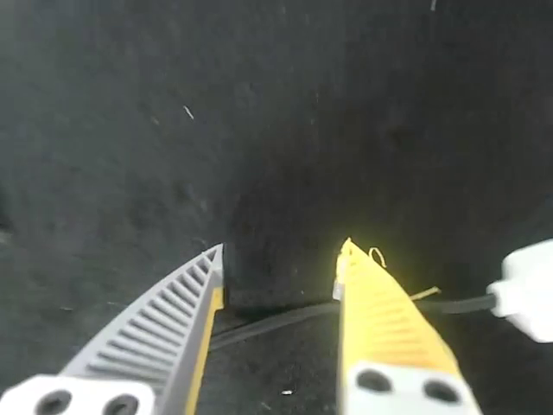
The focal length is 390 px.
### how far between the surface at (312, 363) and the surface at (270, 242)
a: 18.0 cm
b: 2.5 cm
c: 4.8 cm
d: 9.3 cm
c

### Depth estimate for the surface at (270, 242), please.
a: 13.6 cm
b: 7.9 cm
a

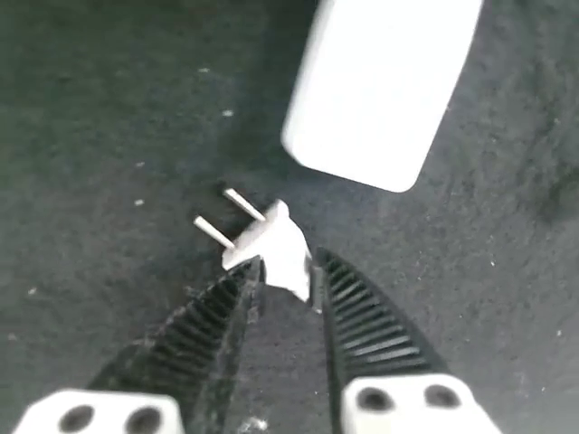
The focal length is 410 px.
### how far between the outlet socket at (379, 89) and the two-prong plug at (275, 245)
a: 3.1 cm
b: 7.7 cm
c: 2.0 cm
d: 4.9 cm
d

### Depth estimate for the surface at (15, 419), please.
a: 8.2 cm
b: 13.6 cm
b

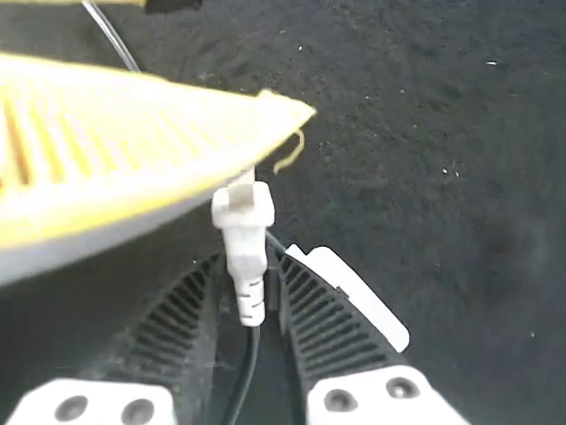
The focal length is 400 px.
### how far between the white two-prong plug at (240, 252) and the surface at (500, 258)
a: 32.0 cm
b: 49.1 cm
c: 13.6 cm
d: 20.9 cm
c

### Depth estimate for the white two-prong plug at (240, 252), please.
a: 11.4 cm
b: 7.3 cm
a

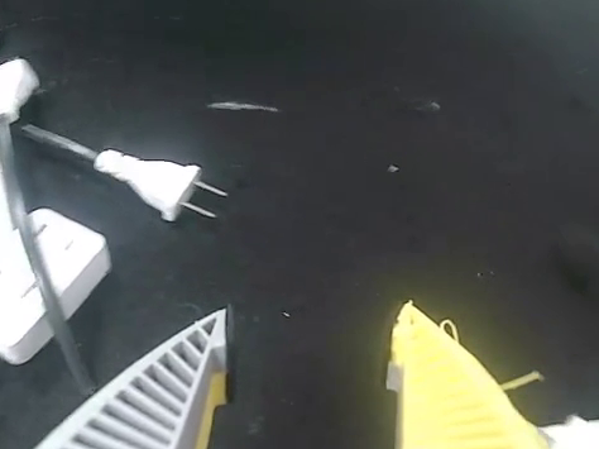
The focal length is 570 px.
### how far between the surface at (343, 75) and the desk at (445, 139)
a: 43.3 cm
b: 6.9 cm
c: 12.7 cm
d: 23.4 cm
b

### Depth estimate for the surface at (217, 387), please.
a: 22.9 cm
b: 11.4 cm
b

